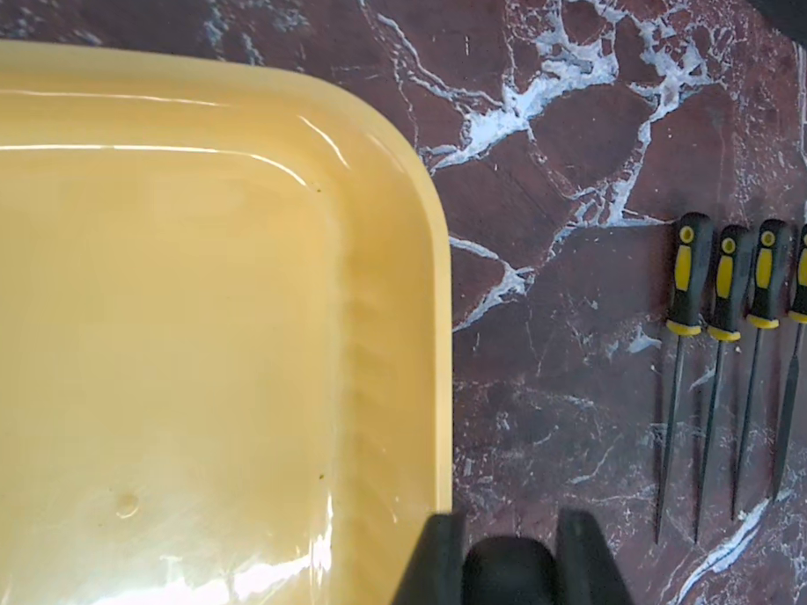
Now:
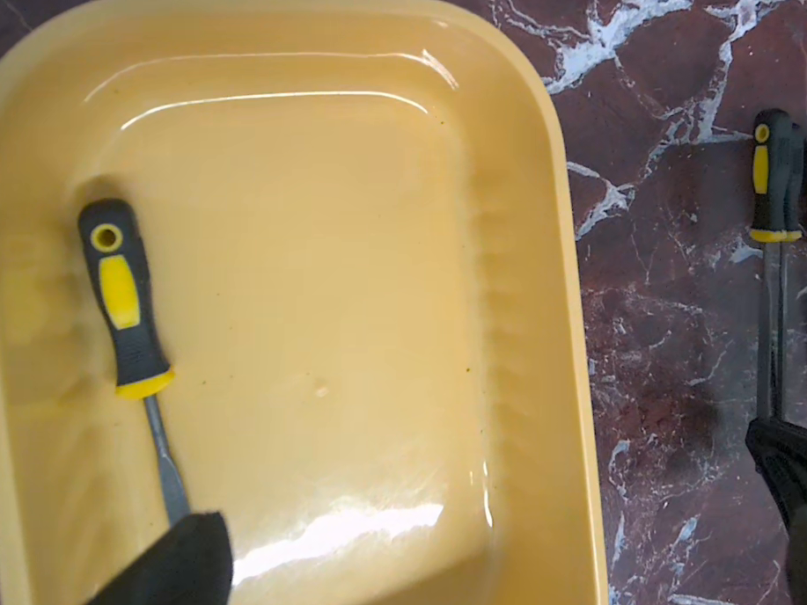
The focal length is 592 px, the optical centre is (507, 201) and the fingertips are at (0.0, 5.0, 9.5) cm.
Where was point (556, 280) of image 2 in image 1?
[425, 387]
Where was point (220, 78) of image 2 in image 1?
[23, 123]
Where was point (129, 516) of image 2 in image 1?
out of view
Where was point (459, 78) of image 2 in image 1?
[338, 153]
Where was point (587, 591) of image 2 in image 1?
out of view
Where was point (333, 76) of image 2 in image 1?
[184, 130]
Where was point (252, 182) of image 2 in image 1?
[58, 252]
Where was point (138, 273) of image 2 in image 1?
out of view
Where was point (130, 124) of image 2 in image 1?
out of view
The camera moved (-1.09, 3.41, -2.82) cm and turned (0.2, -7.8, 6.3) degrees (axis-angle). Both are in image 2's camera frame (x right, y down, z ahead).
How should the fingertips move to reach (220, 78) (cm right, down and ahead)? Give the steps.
Same point in image 1: (23, 123)
Lens distortion: small
With the camera's turn undone = (23, 123) rotated by (-0.2, 7.8, -6.3) degrees = (140, 177)
Parallax in y = 177 - 78 = 99 px
Pixels from centre = 177 - 201 = -24 px
Depth = (focal length * move down - pixels from centre * move ahead) / parallax = (592 * 3.41 - (-24) * (-2.82)) / 99 = (2018.72 - 67.68) / 99 = 1951.04 / 99 = 19.7 cm
Right of the camera ≈ -9.6 cm
Down from the camera ≈ -3.8 cm
Offset = (right, down, depth) - fingertips = (-9.6, -3.8, 19.7) - (0.0, 5.0, 9.5) = (-9.6, -8.8, 10.2) cm
Between the fingers? no
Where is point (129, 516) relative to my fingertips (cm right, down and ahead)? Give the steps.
Same point in image 1: out of view, so can't triangulate
Depth ≈ 19.8 cm
Right of the camera ≈ -12.7 cm
Down from the camera ≈ 9.9 cm
Offset = (right, down, depth) - fingertips = (-12.7, 9.9, 19.8) - (0.0, 5.0, 9.5) = (-12.7, 4.9, 10.3) cm
Between the fingers? no
